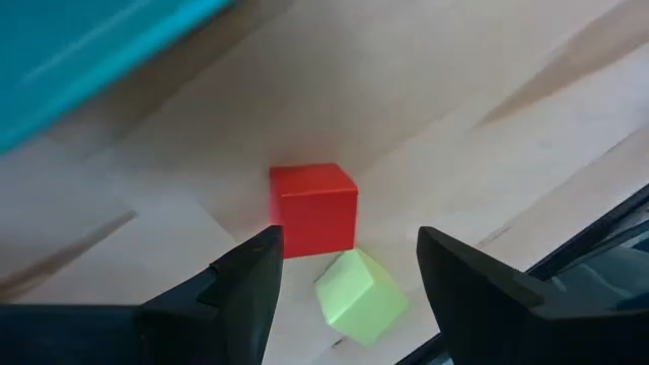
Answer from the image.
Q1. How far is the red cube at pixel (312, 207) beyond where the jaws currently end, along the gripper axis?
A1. roughly 1.7 cm

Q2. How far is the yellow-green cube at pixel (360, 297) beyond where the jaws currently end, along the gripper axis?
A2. roughly 2.3 cm

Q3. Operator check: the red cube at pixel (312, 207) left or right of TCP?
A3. left

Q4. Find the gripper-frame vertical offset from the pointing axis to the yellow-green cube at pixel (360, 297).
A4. 4.1 cm down

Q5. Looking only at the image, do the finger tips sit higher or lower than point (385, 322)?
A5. higher

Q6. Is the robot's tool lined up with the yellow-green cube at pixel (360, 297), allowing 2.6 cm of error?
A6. no

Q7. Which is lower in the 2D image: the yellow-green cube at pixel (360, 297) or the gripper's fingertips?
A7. the yellow-green cube at pixel (360, 297)

